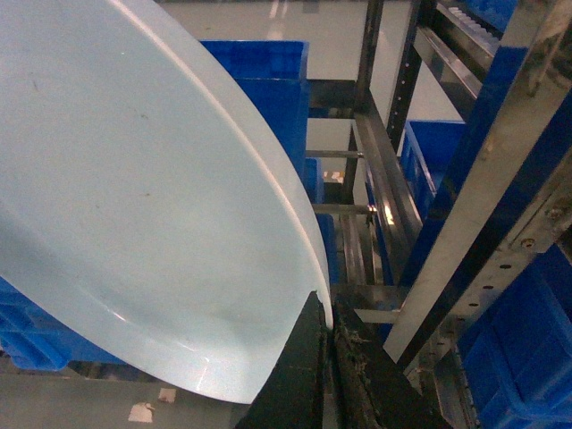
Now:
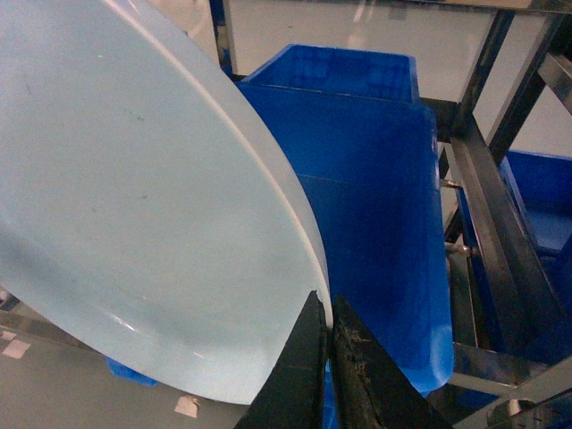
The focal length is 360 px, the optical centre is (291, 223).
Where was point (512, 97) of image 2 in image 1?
[399, 71]
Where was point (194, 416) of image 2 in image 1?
[149, 421]
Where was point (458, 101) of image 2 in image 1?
[356, 79]
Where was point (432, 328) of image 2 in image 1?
hidden
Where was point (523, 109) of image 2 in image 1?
[409, 80]
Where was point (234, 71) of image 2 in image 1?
hidden
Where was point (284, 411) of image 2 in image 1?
on the gripper
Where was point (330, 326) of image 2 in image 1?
on the gripper
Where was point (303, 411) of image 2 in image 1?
on the gripper
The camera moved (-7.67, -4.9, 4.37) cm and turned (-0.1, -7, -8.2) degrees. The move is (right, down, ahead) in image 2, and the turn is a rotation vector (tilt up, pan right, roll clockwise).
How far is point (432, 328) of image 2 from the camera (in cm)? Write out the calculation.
Match in image 1: hidden, so can't triangulate
Depth ≈ 25.6 cm
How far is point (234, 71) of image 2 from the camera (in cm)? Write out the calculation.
Match in image 1: hidden, so can't triangulate
Depth ≈ 101.5 cm
